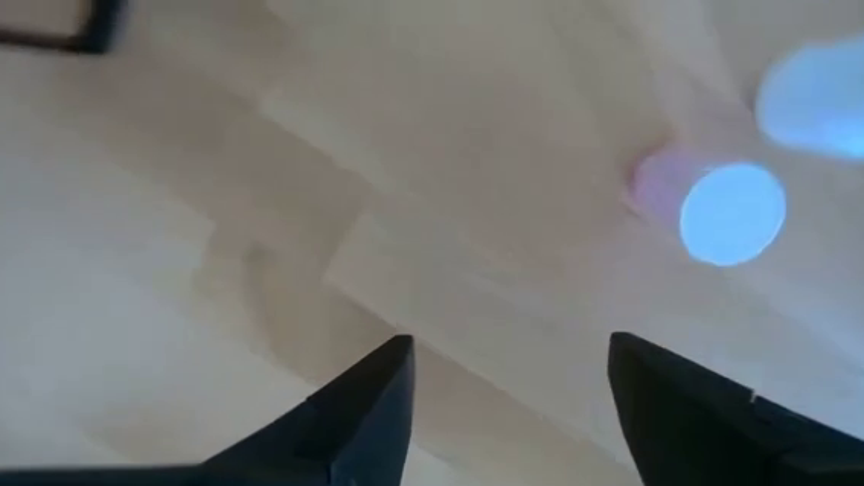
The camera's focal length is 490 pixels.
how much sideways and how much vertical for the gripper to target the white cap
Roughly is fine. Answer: You'd go 58 mm right and 24 mm up.
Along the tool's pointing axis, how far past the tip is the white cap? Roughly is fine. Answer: 30 mm forward.
